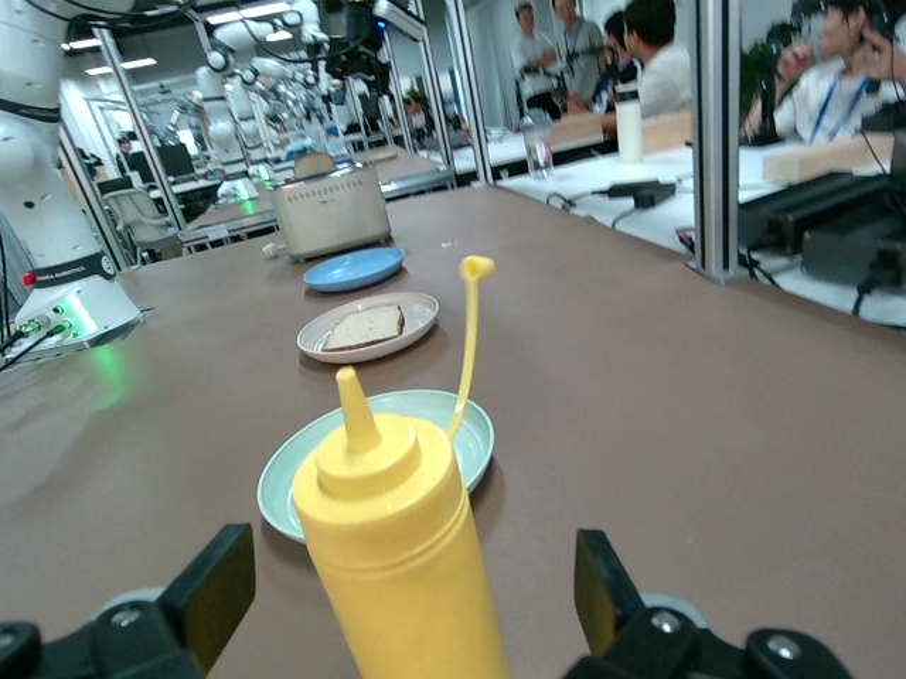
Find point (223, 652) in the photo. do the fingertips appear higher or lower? higher
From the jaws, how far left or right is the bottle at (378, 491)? 0.015 m to the left
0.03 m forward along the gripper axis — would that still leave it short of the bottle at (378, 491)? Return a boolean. false
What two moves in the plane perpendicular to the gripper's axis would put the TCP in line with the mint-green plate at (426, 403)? 0.014 m to the left, then 0.042 m down
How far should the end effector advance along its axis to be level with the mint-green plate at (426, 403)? 0.360 m
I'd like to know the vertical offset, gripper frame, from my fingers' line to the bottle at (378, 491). 0.008 m up
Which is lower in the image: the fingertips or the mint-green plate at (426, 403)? the fingertips
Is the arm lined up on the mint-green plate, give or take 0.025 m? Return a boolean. false
